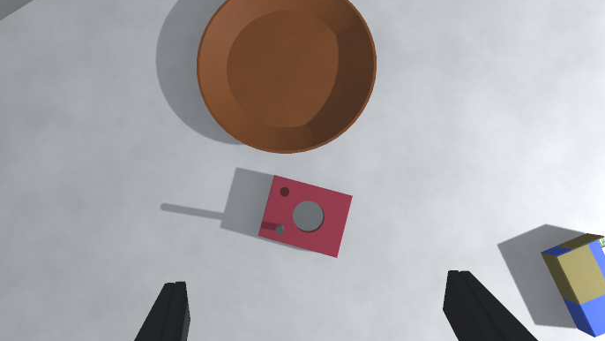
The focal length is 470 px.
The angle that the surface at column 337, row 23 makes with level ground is 33 deg.
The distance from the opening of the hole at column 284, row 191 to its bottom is 0.5 cm.
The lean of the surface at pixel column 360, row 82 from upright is 56 deg.
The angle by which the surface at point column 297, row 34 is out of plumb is 90 deg.
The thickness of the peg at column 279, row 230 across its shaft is 0.6 cm.
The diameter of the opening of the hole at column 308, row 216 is 2.7 cm.
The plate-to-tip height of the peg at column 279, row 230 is 2.9 cm.
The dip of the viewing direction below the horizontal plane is 88 deg.
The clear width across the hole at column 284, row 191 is 0.8 cm.
